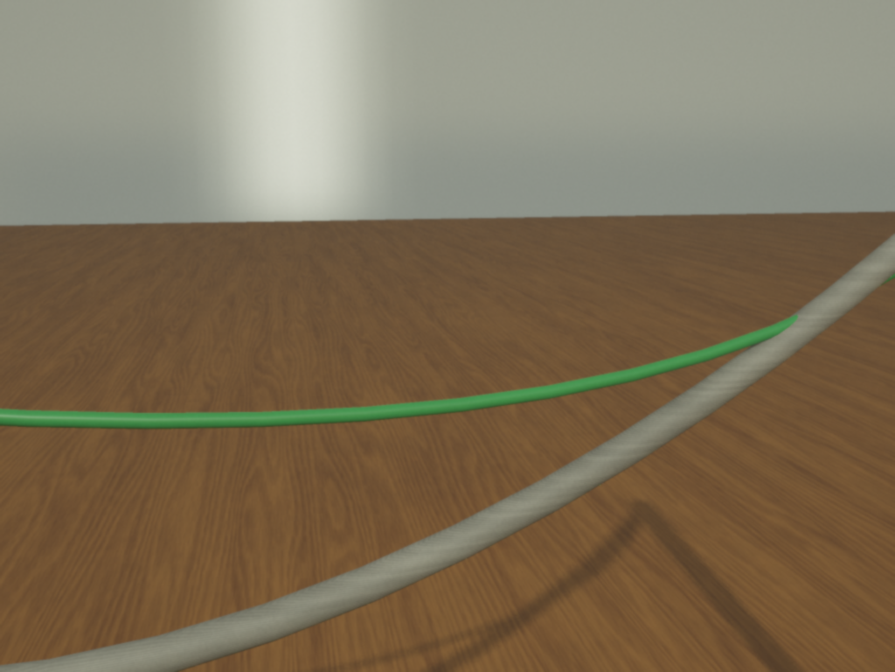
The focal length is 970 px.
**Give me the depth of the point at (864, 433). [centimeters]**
102.1

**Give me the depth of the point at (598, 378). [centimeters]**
25.6

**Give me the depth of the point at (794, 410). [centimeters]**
111.0

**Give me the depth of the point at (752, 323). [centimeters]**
167.0

